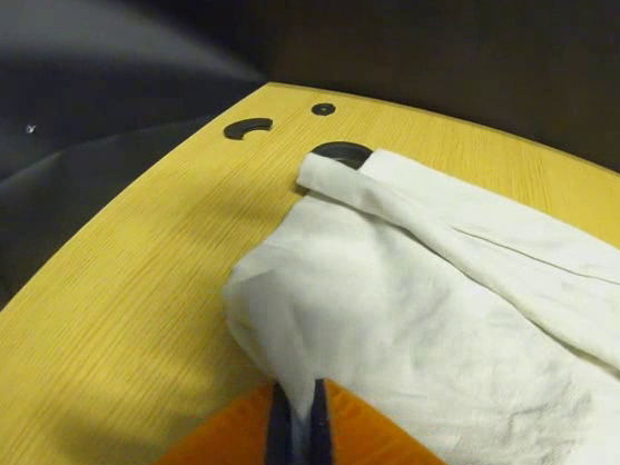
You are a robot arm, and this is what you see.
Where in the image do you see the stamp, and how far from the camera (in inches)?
not found
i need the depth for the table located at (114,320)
roughly 7 in
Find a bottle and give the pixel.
not in frame
